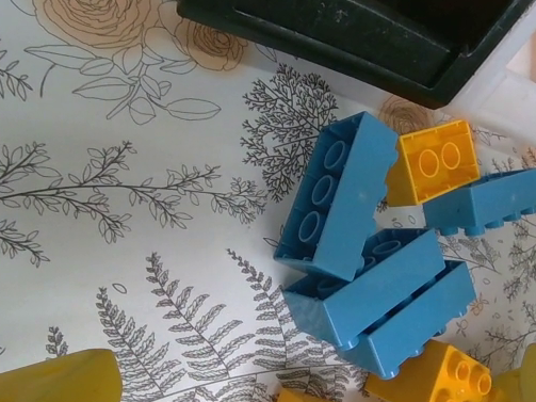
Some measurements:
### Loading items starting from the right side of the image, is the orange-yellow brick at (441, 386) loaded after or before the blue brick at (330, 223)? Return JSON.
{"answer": "before"}

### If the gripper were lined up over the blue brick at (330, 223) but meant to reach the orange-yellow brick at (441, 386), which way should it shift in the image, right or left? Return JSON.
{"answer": "right"}

